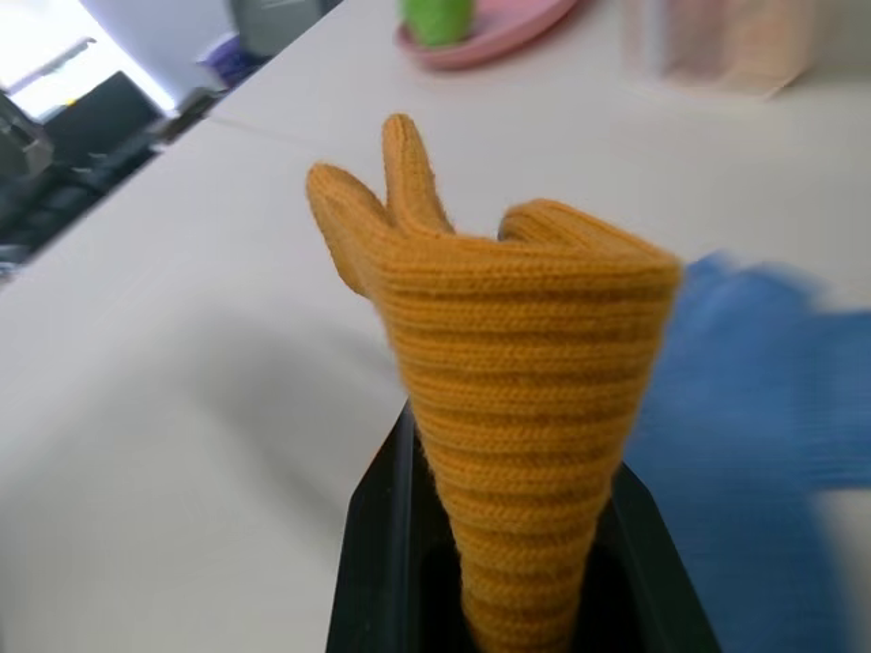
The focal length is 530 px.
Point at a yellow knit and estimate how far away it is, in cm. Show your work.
Position in the image: (524, 395)
Edges: (413, 408), (670, 311)
Span in the image = √((670 - 413)² + (408 - 311)²) = 275 px
Real span ≈ 2.9 cm
Depth = focal length · real span / span in the image = 530 · 2.9 / 275 = 5.6 cm
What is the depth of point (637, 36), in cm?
35.6
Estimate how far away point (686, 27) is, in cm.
33.2
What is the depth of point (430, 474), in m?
0.07
